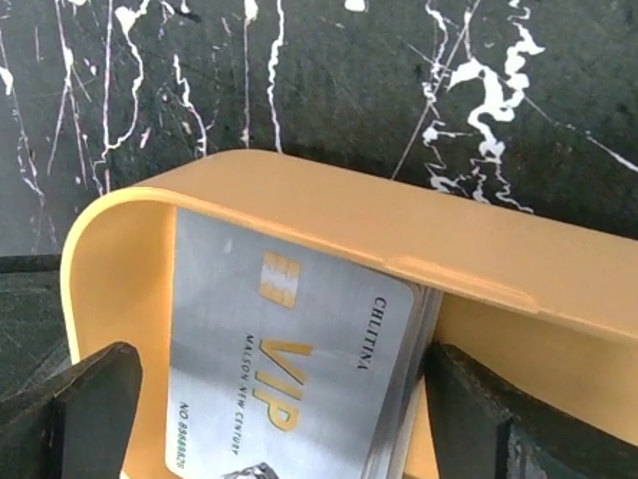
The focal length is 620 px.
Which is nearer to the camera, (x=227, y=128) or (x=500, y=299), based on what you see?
(x=500, y=299)

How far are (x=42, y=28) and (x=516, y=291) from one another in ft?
0.510

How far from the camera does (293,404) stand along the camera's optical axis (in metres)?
0.136

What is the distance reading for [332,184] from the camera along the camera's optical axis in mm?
133

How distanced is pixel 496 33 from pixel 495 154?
24 millimetres

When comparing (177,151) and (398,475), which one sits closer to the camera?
(398,475)

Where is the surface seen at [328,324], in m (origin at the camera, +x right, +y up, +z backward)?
(0.002, -0.017, -0.125)

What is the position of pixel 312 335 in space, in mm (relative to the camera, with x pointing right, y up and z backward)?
(-1, -20, -128)

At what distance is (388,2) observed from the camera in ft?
0.432

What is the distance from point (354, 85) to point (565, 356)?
0.251 ft

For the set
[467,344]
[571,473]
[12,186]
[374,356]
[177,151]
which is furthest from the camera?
[12,186]

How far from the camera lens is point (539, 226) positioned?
0.397 feet

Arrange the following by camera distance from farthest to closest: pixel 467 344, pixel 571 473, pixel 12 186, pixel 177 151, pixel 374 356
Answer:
pixel 12 186 → pixel 177 151 → pixel 467 344 → pixel 374 356 → pixel 571 473

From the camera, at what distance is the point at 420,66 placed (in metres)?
0.133

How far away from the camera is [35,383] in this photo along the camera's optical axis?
15.8 centimetres

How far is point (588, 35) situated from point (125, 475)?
0.153 m

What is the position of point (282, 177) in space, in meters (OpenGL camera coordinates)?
(-0.008, 0.013, -0.134)

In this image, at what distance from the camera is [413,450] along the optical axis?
0.548ft

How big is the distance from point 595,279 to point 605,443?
0.029 meters

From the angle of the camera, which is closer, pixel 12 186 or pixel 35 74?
pixel 35 74

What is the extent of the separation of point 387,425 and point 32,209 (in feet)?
0.497

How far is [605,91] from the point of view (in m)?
0.118

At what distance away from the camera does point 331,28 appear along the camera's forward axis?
140mm
